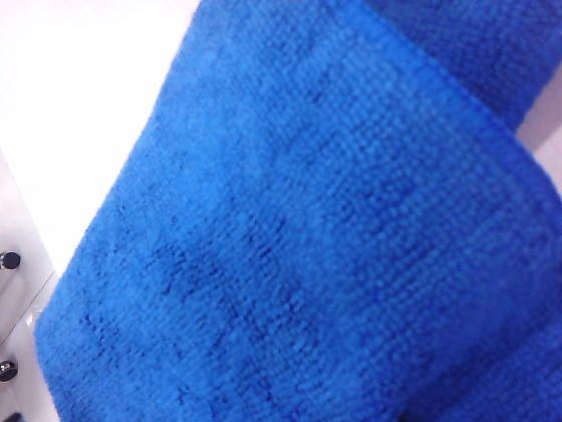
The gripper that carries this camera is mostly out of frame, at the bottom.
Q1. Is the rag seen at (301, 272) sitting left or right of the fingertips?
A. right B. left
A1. A

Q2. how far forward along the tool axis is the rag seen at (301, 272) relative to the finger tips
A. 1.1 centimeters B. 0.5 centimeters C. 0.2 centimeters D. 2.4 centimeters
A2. D

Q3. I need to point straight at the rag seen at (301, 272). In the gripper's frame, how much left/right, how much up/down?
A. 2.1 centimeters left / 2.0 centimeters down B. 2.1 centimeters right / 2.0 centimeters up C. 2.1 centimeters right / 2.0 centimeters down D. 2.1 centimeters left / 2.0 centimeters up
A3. B

